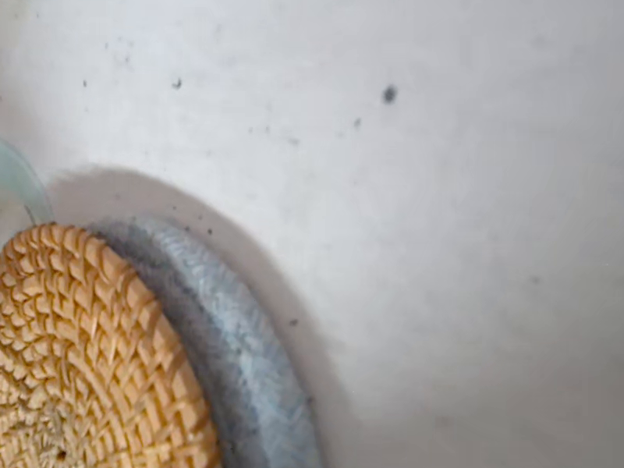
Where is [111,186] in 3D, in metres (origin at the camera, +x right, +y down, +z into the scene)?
(-0.048, -0.011, 0.120)

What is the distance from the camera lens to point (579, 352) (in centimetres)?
7.6

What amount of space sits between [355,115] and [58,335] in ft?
0.258

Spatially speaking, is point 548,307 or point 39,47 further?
point 39,47

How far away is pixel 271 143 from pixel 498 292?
4.3 cm

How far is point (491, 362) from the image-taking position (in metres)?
0.081

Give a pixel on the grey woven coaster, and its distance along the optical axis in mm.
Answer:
(261, 400), 95 mm

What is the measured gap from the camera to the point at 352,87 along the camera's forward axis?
0.295 ft

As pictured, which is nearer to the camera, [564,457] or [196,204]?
[564,457]

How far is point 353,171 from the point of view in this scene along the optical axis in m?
0.090

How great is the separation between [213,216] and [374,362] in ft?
0.133

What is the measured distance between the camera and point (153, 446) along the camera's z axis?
0.097 m

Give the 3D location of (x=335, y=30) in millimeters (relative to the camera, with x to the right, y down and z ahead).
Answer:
(2, -29, 91)

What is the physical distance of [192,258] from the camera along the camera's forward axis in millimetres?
103

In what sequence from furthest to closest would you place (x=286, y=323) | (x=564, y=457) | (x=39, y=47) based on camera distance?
1. (x=39, y=47)
2. (x=286, y=323)
3. (x=564, y=457)

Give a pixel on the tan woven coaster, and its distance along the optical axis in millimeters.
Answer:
(90,416), 108 millimeters

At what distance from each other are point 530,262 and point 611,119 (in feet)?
0.057

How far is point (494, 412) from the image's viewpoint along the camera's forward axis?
0.264ft

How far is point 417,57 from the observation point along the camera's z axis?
8.5 centimetres
